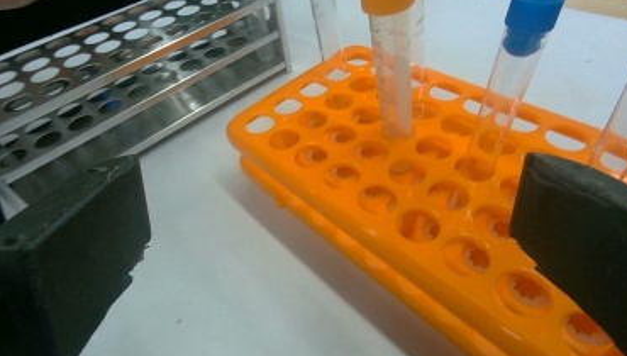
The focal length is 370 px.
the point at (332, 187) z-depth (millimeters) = 181
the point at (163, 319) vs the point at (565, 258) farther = point at (163, 319)
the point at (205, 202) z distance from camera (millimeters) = 247
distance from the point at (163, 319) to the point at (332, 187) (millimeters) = 114
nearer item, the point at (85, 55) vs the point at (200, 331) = point at (200, 331)
